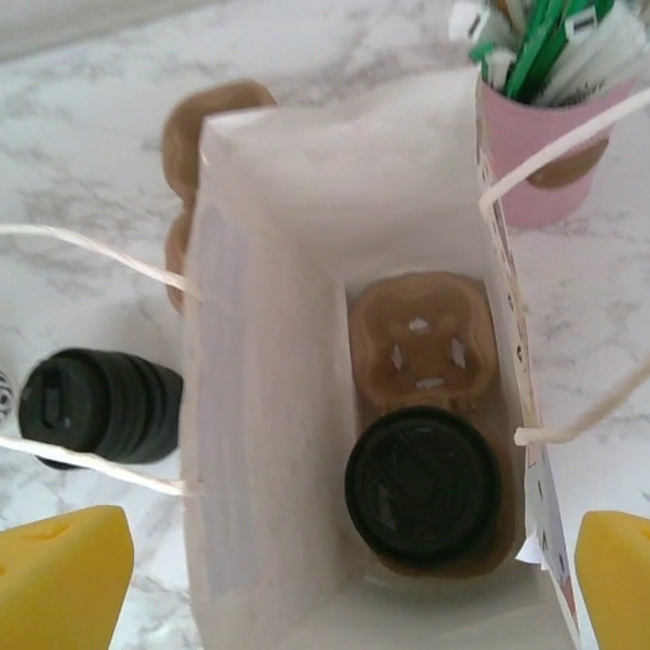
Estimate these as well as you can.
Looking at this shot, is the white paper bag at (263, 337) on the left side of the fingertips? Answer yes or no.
yes
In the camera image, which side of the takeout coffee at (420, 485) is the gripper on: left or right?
left
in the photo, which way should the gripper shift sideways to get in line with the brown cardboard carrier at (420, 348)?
right
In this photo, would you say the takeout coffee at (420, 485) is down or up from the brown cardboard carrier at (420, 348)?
down
